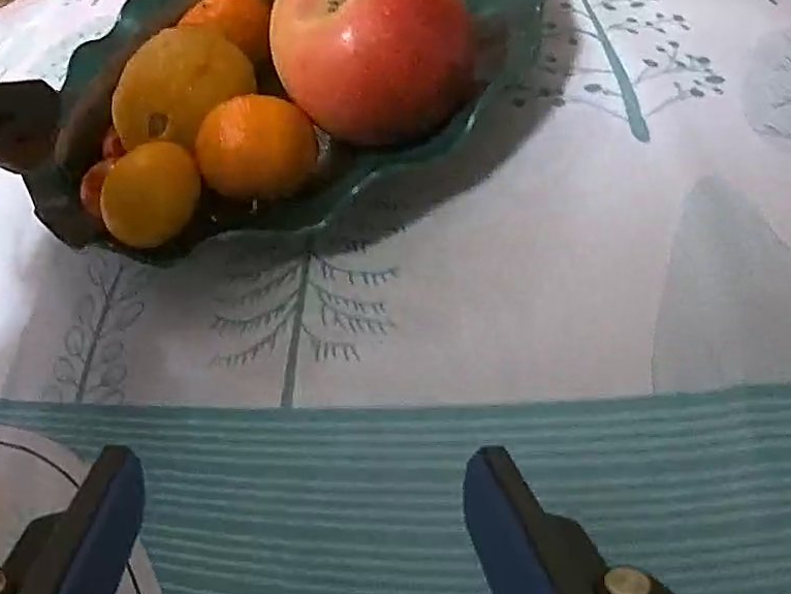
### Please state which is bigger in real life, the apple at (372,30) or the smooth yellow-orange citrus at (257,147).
the apple

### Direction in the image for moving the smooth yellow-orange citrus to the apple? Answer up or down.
up

